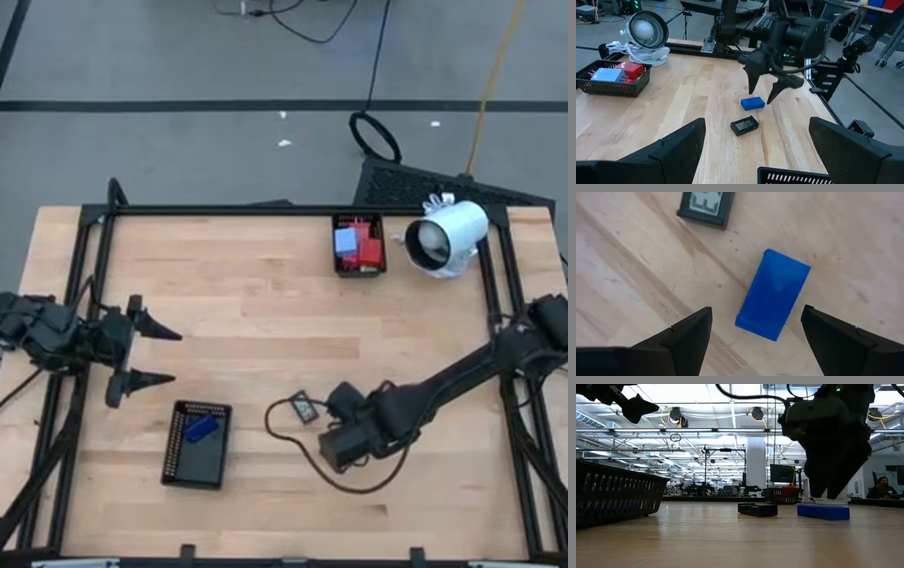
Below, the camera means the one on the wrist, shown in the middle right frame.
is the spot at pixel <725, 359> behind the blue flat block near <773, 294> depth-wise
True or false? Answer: True.
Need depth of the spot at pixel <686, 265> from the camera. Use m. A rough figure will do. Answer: 0.15 m.
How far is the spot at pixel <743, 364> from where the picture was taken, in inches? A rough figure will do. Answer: 6 in.
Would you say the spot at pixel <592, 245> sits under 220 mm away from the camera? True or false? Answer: True.
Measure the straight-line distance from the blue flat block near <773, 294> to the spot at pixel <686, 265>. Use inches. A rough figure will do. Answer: 3 in.
